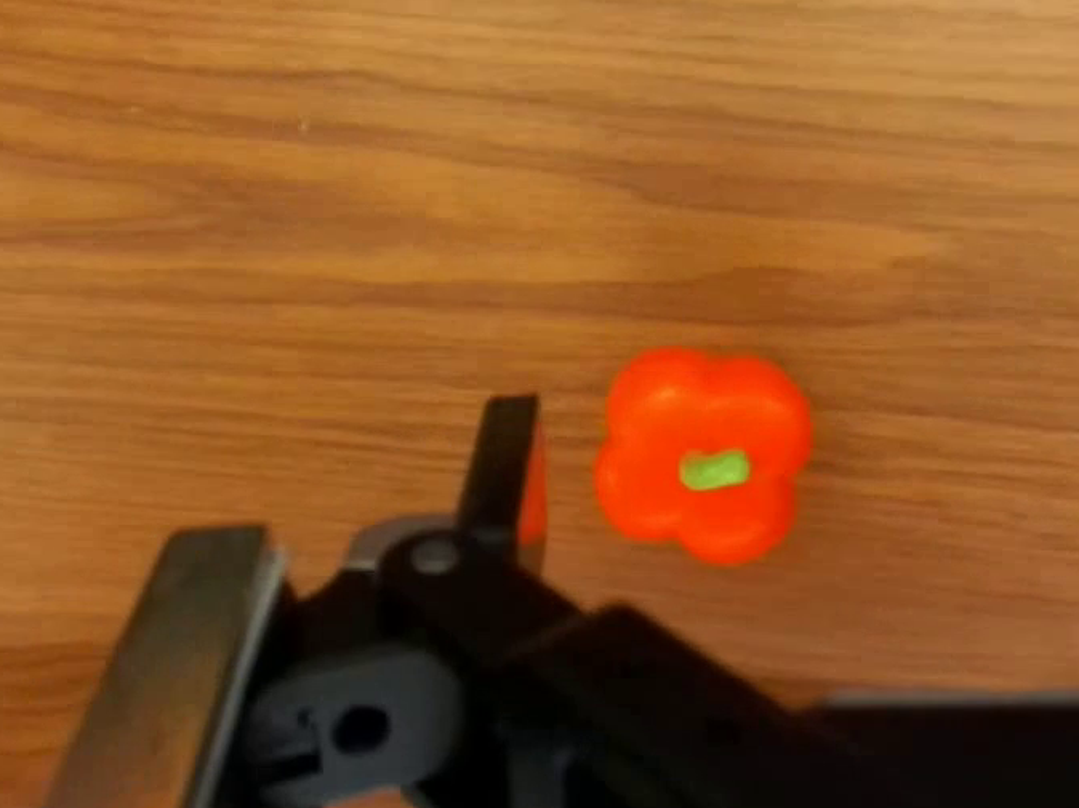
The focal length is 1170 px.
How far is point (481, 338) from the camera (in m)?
0.314
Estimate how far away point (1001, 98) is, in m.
0.289
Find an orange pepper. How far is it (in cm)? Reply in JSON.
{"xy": [709, 416], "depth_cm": 26.8}
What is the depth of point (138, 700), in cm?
9.3
